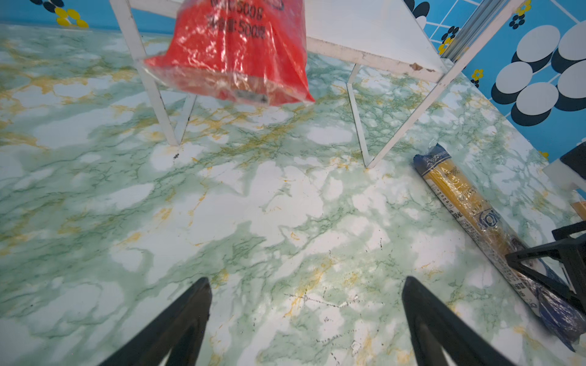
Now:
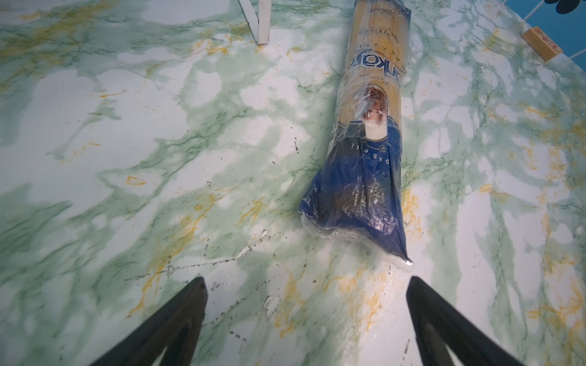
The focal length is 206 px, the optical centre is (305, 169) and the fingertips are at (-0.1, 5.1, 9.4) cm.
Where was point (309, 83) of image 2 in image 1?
[394, 202]
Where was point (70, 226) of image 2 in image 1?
[264, 252]
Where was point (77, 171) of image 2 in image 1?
[270, 221]
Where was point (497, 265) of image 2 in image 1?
out of view
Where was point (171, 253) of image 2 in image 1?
[307, 288]
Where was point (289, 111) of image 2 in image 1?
[379, 218]
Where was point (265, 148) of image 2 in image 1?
[362, 240]
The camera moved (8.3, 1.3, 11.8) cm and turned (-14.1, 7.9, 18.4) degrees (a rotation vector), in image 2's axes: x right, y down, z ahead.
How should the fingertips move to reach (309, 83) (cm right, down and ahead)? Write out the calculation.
In image 1: (394, 202)
Lens distortion: small
Without the rotation = (394, 202) rotated by (14.1, -7.9, -18.4) degrees = (360, 127)
Disparity in x = 360 - 309 = 51 px
Pixels from centre = 360 - 305 = 55 px
Depth = (focal length × move right - pixels from centre × move ahead) / disparity = (206 × 8.3 - 55 × 11.8) / 51 = (1709.8 - 649) / 51 = 1060.8 / 51 = 20.8 cm
Right of the camera ≈ 0.4 cm
Down from the camera ≈ -8.1 cm
Offset = (right, down, depth) - fingertips = (0.4, -8.1, 20.8) - (-0.1, 5.1, 9.4) = (0.5, -13.2, 11.4) cm
Between the fingers? no
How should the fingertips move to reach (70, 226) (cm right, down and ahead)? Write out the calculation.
In image 1: (264, 252)
Lens distortion: small
Without the rotation = (264, 252) rotated by (14.1, -7.9, -18.4) degrees = (258, 212)
Disparity in x = 258 - 70 = 188 px
Pixels from centre = 258 - 305 = -47 px
Depth = (focal length × move right - pixels from centre × move ahead) / disparity = (206 × 8.3 - (-47) × 11.8) / 188 = (1709.8 - (-554.6)) / 188 = 2264.4 / 188 = 12.0 cm
Right of the camera ≈ -13.8 cm
Down from the camera ≈ 3.1 cm
Offset = (right, down, depth) - fingertips = (-13.8, 3.1, 12.0) - (-0.1, 5.1, 9.4) = (-13.7, -2.0, 2.6) cm
Between the fingers? no
